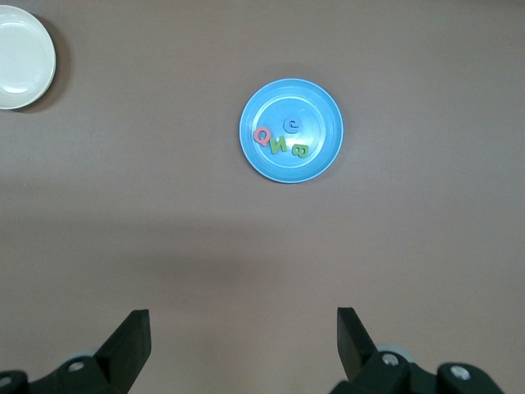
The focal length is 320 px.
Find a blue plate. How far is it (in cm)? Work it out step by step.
Pixel: (290, 127)
Edge pixels: (239, 130), (343, 130)
Span in the image = 343 - 239 = 104 px
Actual span ~ 19.7 cm
Depth = focal length * actual span / span in the image = 320 * 19.7 / 104 = 60.6 cm
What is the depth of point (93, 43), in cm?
63.5
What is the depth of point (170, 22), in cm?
62.6
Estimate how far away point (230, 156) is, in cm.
63.7
